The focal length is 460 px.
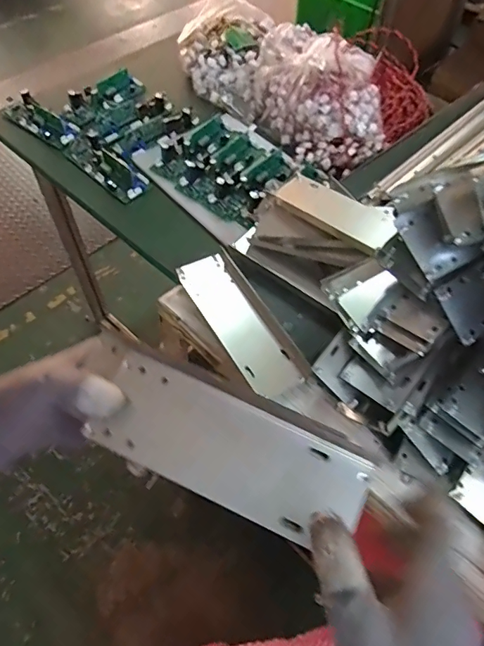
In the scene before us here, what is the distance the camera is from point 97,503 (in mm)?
1163

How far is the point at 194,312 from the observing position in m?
0.538

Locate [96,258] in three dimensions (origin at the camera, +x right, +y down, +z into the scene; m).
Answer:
(-0.510, -0.225, 1.616)

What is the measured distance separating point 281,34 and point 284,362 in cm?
70.9

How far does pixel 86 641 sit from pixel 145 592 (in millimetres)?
145

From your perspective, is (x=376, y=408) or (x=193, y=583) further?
(x=193, y=583)

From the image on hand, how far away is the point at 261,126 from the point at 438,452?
0.664 metres

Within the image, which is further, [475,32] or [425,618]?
[475,32]

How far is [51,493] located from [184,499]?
338 millimetres

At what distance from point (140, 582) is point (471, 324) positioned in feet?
3.177

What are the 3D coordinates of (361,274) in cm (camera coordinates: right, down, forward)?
(12.8, -5.2, 49.5)

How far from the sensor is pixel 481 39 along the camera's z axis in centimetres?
185.8

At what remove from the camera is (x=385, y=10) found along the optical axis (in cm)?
177.8

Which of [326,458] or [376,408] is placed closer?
[326,458]

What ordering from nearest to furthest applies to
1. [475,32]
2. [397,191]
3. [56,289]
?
[397,191]
[56,289]
[475,32]

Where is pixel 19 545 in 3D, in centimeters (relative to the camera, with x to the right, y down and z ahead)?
(-53.3, 53.1, 110.6)

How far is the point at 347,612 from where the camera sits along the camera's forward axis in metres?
0.229

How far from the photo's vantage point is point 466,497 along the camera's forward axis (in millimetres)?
429

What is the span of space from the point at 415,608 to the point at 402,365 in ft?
0.800

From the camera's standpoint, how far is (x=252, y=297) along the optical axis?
539mm

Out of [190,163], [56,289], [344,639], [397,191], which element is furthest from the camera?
[56,289]

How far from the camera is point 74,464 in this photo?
121.3 centimetres

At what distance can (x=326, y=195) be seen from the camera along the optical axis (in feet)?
2.034
